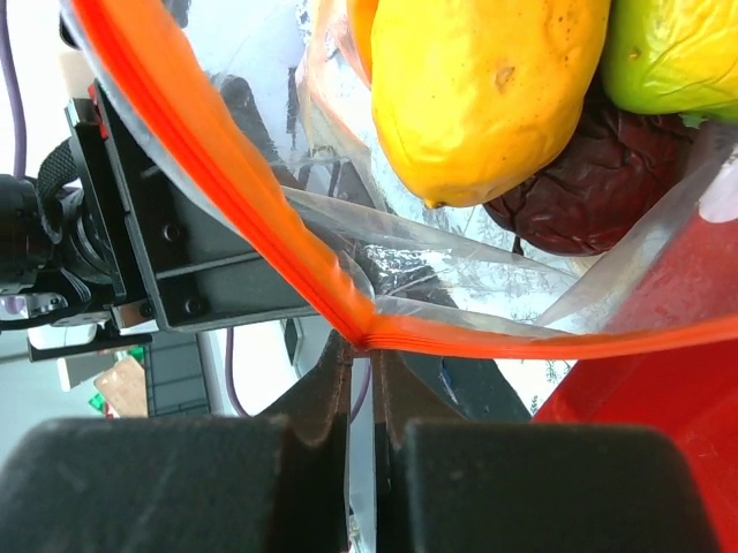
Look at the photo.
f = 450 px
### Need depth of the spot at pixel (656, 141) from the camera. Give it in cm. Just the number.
13.6

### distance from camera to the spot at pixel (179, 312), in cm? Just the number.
17.4

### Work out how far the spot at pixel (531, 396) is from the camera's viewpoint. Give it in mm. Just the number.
272

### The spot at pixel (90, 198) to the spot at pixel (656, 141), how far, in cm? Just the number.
20.1

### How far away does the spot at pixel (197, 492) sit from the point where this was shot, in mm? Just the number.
31

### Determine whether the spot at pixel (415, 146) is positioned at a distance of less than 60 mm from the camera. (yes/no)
No

